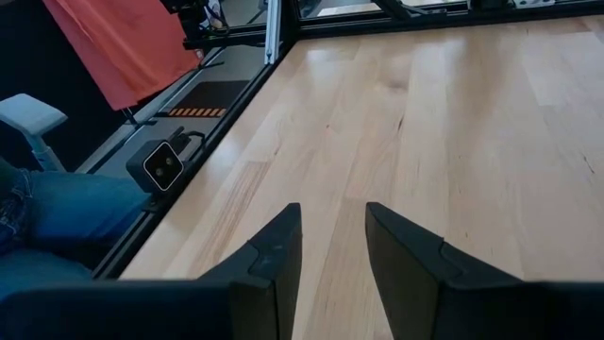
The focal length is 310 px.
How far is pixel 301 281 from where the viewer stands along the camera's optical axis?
24.4 cm

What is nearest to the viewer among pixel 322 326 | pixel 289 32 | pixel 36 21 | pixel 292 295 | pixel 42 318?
pixel 42 318

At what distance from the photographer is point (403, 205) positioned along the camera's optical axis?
0.28 meters

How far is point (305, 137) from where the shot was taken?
387 millimetres

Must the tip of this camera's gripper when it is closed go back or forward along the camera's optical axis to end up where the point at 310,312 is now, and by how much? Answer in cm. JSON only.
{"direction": "forward", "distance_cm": 11.6}

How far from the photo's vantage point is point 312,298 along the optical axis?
0.762ft

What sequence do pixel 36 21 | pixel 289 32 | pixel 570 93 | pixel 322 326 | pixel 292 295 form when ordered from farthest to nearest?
pixel 36 21 → pixel 289 32 → pixel 570 93 → pixel 322 326 → pixel 292 295

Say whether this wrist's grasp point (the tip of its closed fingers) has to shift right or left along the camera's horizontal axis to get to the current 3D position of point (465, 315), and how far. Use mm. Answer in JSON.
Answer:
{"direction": "right", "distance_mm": 17}

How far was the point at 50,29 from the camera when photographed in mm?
1890

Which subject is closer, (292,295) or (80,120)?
(292,295)

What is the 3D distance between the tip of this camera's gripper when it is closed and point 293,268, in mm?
32

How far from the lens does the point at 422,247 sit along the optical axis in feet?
0.24

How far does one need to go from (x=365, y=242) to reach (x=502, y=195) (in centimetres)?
12.7

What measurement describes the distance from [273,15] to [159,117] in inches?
79.11

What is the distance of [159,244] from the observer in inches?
11.94

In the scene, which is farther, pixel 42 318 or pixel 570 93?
pixel 570 93

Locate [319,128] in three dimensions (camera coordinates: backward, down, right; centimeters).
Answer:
(-39.5, -5.1, 2.2)

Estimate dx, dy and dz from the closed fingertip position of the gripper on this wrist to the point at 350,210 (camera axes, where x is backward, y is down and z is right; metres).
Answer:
(-0.179, 0.020, 0.034)

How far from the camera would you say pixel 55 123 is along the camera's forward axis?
0.85 meters

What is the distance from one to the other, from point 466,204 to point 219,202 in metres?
0.24

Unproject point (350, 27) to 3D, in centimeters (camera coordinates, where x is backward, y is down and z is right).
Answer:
(-60.5, -27.6, 9.5)

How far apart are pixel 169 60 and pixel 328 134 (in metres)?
2.57

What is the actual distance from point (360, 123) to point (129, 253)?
29.2cm

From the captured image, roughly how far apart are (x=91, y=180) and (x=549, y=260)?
0.96 meters

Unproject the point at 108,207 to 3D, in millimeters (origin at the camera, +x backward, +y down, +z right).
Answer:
(-787, 99, -498)

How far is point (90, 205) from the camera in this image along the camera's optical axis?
777 millimetres

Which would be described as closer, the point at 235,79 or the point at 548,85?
the point at 548,85
